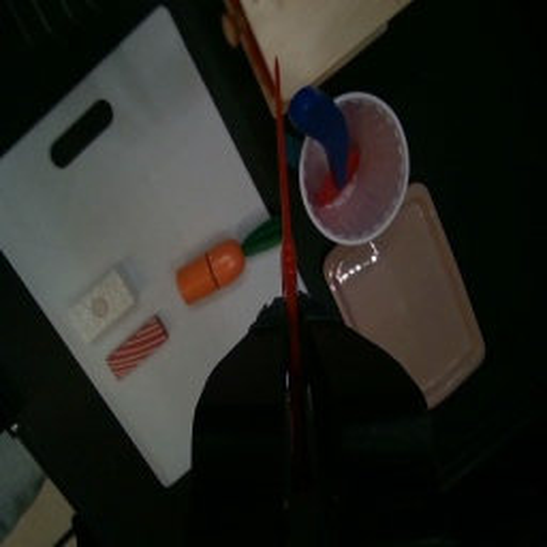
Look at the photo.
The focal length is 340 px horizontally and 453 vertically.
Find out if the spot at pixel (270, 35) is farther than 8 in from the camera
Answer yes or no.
yes
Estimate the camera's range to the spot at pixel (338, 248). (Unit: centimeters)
About 41.9 cm.
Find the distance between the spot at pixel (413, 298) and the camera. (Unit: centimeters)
Roughly 44.5 cm.
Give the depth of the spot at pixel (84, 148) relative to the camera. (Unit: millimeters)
The camera is 369 mm from the spot at pixel (84, 148).
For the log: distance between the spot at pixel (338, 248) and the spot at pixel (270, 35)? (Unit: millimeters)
I get 208 mm.
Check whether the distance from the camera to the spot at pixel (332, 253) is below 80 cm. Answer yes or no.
yes
